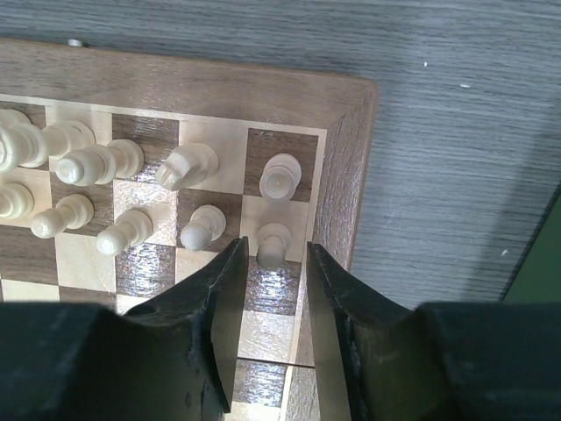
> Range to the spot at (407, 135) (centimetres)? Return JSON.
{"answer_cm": 16.9}
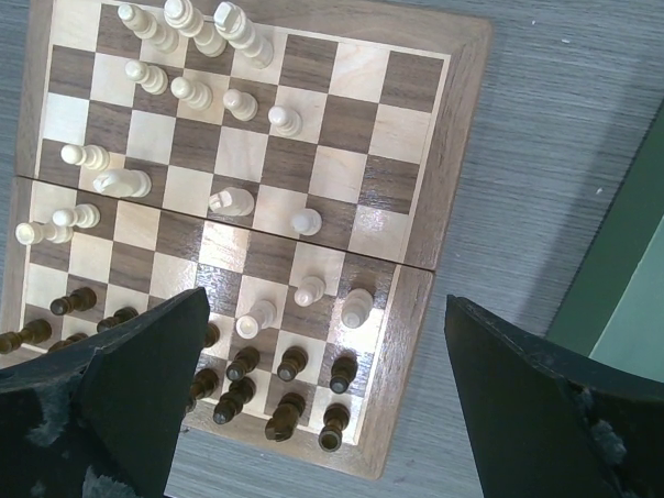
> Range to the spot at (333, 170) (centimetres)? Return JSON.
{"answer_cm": 25.5}
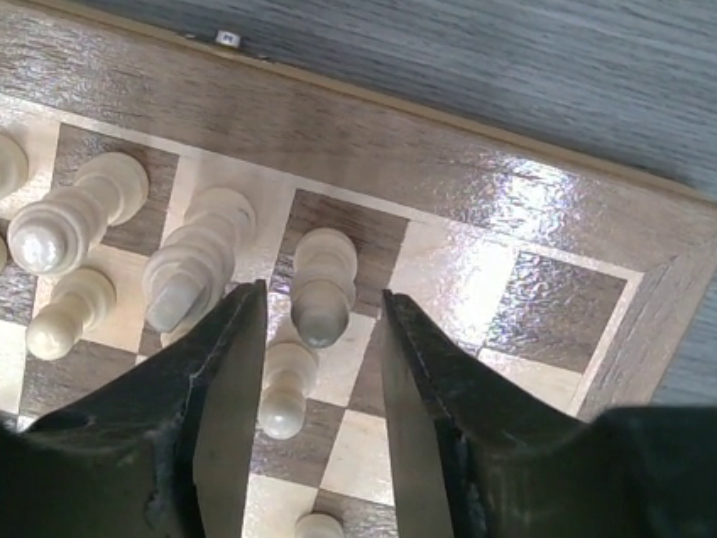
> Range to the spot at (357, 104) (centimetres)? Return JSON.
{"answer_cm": 16.0}
